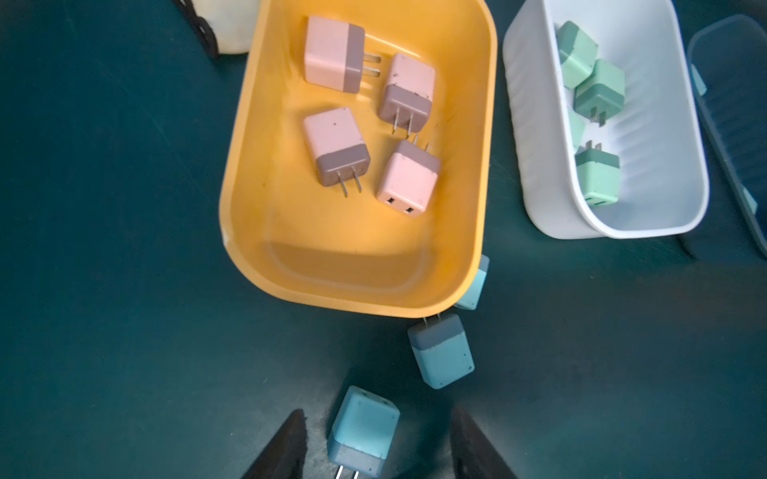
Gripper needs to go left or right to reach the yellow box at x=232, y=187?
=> In the photo, the yellow box at x=232, y=187 is found to the left of the gripper.
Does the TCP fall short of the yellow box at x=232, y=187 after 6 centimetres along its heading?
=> Yes
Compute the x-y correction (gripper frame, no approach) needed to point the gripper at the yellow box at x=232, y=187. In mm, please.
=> To line the gripper up with the yellow box at x=232, y=187 in its own frame, it should move 78 millimetres left and 54 millimetres up.
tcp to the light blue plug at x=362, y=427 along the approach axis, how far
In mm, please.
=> In the pointing direction, the distance still to close between the jaws and the light blue plug at x=362, y=427 is 57 millimetres.
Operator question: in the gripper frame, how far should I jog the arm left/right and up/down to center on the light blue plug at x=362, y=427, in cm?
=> To center the light blue plug at x=362, y=427 on the tool axis, the gripper moves 1.1 centimetres left and 10.0 centimetres down.
